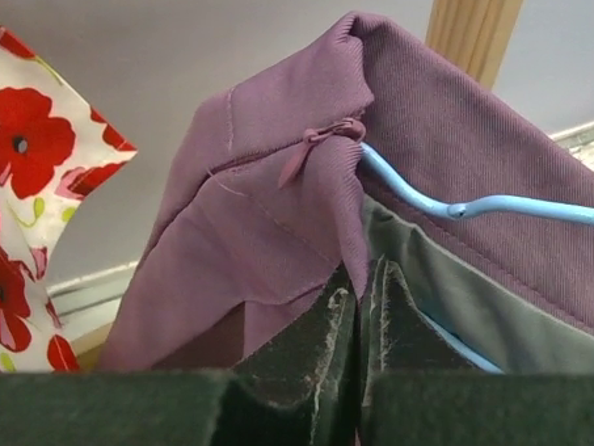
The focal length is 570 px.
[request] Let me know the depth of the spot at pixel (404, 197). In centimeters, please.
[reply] 16.2 centimeters
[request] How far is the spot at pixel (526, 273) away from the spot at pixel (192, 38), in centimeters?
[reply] 34.9 centimeters
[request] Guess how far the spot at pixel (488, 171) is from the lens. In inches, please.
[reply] 6.3 inches
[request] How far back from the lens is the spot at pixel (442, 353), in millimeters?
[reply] 84 millimeters
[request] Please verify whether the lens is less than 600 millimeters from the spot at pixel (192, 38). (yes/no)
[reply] yes
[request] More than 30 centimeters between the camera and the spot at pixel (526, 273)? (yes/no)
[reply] no
